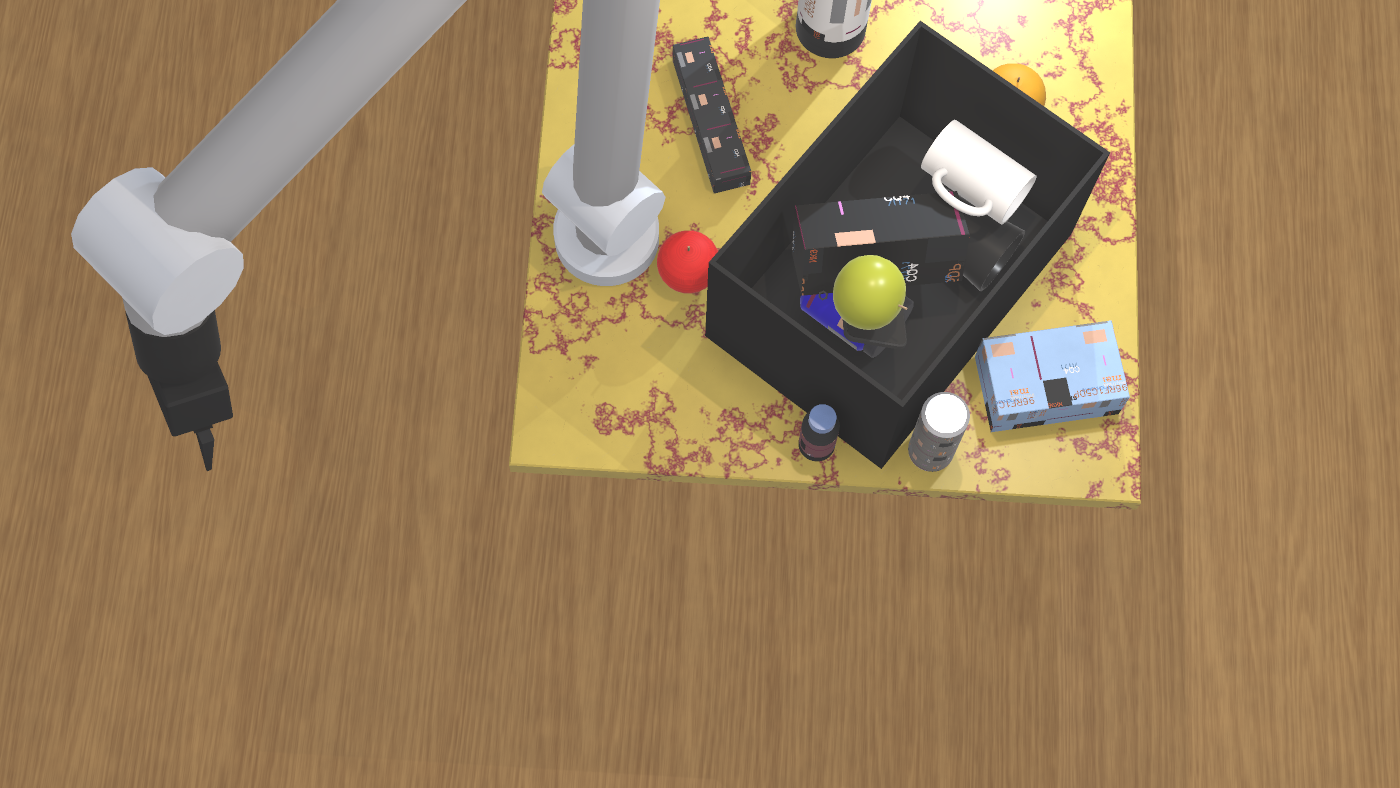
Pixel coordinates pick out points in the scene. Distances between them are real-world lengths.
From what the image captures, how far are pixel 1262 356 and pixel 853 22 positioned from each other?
3.993 ft

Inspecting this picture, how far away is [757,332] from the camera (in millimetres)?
2153

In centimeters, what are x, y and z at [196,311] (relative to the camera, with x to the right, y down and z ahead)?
(-42.2, -6.9, 163.1)

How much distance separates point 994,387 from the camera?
2207mm

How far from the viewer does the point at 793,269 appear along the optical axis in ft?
7.596

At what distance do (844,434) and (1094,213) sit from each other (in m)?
0.425

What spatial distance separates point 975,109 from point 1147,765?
122.9 cm

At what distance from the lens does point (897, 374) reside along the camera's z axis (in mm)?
2273

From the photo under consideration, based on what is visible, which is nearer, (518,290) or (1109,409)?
(1109,409)

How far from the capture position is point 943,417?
2118mm

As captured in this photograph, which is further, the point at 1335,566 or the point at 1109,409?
the point at 1335,566

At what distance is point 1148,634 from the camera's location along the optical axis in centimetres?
306.3

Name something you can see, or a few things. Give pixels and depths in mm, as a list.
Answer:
- mug (976, 174): 2174 mm

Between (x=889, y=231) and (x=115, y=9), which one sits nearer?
(x=889, y=231)

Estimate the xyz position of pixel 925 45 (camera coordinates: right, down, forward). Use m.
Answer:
(0.256, -0.395, 2.207)

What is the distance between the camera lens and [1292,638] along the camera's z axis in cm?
306.4

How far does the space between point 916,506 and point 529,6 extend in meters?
1.117

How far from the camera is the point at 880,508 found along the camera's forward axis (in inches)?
123.04
